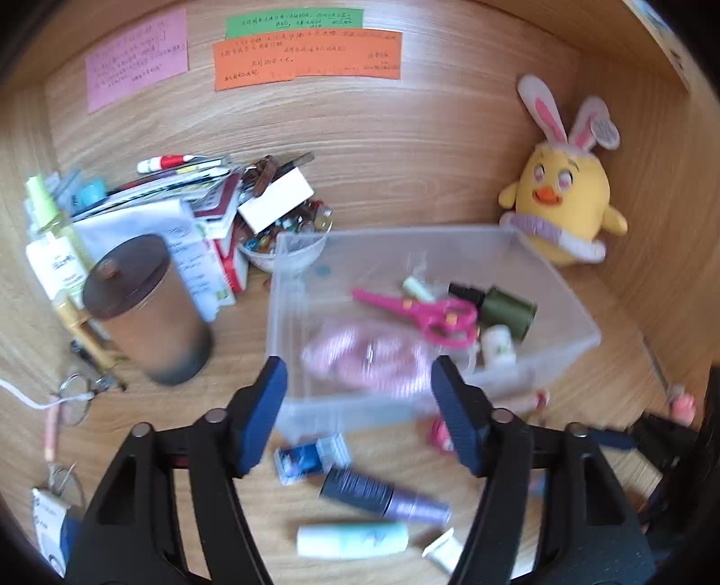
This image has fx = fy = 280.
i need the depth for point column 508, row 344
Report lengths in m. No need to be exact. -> 0.21 m.
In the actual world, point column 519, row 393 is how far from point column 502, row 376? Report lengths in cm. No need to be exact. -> 9 cm.
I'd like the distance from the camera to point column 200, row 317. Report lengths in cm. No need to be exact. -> 22 cm.
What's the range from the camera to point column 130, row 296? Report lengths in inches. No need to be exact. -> 5 in.
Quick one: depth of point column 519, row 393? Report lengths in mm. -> 211 mm.
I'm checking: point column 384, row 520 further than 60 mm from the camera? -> Yes.
